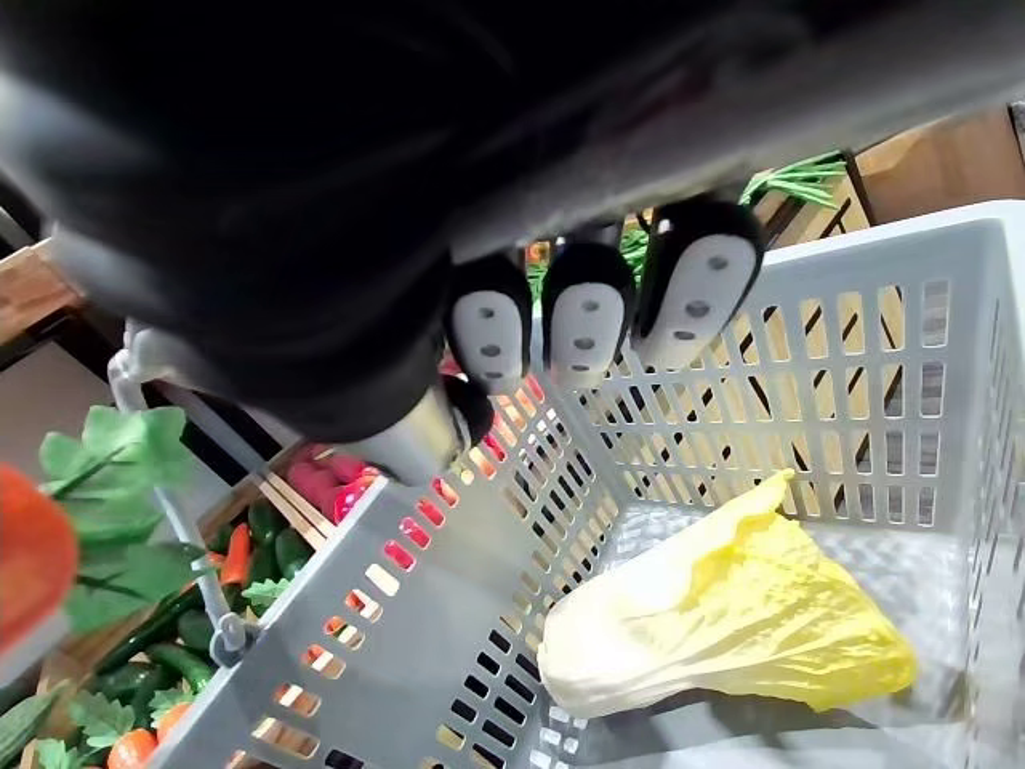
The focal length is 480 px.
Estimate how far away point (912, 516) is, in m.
0.262
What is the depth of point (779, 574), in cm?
23.3
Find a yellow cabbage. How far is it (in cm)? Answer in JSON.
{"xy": [729, 627], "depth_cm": 23.2}
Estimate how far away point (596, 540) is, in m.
0.360
